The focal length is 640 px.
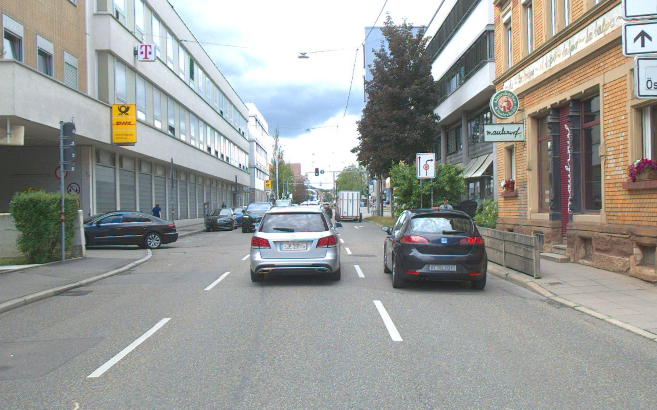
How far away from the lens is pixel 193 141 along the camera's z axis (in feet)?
155

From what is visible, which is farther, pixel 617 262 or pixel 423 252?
pixel 617 262

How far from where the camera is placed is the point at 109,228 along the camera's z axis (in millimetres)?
24017

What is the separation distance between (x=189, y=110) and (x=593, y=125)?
35.2 m

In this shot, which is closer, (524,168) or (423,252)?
(423,252)

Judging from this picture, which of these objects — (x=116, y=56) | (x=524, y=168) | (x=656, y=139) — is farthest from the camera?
(x=116, y=56)

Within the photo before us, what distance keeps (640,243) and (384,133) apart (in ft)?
89.3

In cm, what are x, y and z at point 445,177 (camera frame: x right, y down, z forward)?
(605, -137, 3296)

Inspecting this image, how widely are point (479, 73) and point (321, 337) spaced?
99.7 ft

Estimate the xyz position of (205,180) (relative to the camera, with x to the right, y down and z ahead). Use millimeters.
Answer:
(-10672, -2034, 55787)

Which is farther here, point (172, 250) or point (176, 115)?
point (176, 115)

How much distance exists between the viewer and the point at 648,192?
11.5 m

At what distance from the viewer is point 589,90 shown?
45.8 ft

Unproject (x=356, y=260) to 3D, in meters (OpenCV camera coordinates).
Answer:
(0.74, 1.43, 17.11)

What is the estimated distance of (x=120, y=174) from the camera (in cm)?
3223

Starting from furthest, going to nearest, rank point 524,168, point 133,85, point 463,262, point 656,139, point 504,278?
point 133,85
point 524,168
point 504,278
point 656,139
point 463,262

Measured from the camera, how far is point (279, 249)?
1414cm

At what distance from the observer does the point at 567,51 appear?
49.7ft

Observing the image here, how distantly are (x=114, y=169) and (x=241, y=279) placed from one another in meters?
20.1

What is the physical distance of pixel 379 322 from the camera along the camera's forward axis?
833 cm

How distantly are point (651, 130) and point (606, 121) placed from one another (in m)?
1.40

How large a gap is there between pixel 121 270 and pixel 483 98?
26075 millimetres

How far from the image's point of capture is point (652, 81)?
9.26 m
